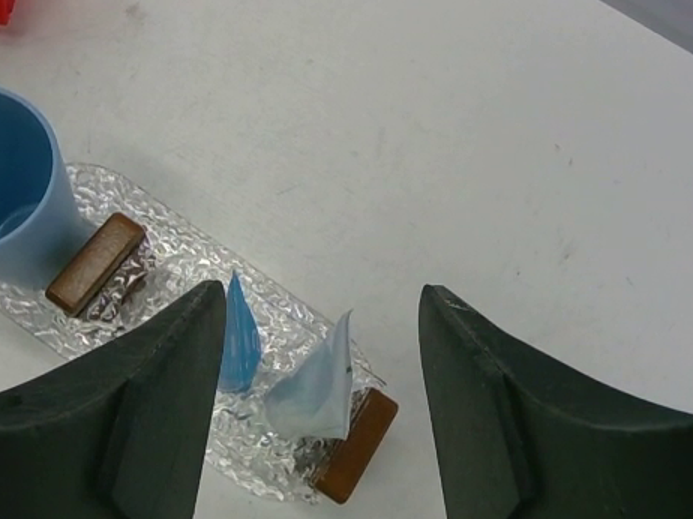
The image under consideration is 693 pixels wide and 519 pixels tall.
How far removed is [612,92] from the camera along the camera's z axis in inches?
19.94

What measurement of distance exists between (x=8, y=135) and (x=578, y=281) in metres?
0.394

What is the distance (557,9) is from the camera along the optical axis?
1.706ft

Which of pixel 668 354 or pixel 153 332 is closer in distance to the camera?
pixel 153 332

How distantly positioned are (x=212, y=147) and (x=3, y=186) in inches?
5.48

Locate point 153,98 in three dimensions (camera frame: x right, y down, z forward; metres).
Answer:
(-0.143, -0.120, 0.427)

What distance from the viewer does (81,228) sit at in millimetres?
356

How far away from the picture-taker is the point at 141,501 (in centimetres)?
8.5

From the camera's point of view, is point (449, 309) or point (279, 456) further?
point (279, 456)

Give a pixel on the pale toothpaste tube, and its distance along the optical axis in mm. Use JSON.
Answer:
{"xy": [323, 383], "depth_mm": 234}

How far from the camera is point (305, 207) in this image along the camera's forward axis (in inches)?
16.83

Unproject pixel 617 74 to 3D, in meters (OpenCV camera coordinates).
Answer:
(0.238, -0.163, 0.512)

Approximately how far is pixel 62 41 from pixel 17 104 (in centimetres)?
18.1

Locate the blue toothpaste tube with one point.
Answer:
(239, 338)

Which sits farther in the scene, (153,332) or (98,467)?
(153,332)

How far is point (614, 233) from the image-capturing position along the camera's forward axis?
469 millimetres

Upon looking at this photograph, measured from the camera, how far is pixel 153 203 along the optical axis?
40.6 centimetres

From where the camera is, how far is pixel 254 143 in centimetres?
43.3

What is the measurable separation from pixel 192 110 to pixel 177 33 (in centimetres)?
6.8

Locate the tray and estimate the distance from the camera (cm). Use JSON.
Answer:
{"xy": [177, 263], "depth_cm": 39.6}
